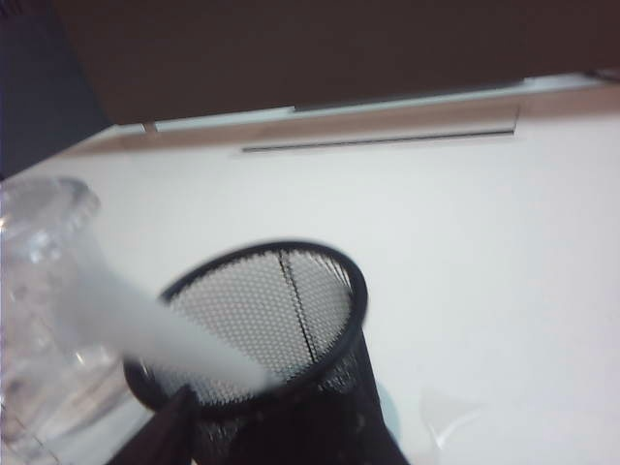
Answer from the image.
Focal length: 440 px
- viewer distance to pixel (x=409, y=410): 22.3 cm.
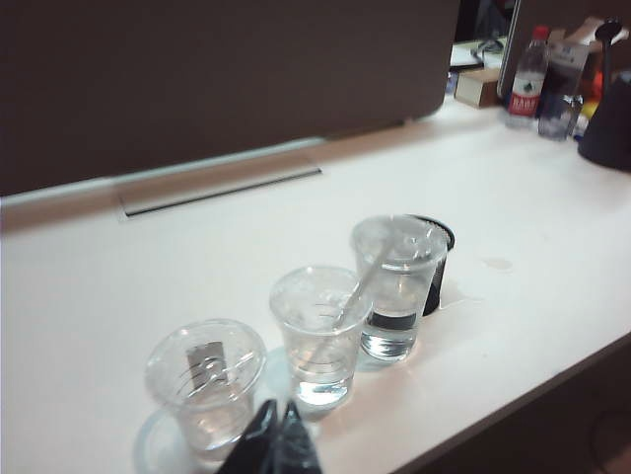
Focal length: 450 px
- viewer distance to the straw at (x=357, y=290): 41.6 cm.
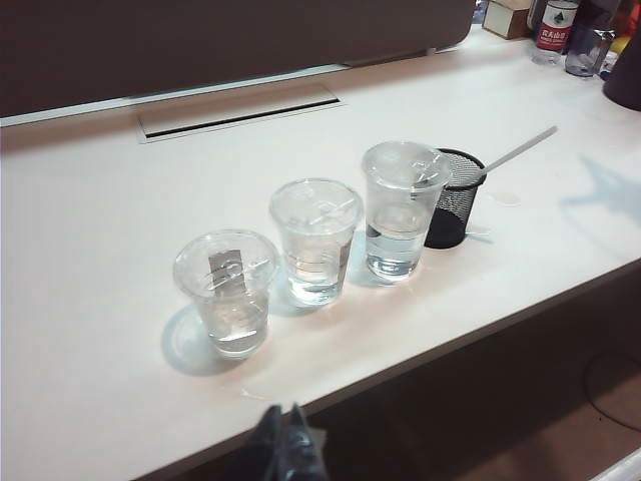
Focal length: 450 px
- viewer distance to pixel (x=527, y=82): 101.0 cm.
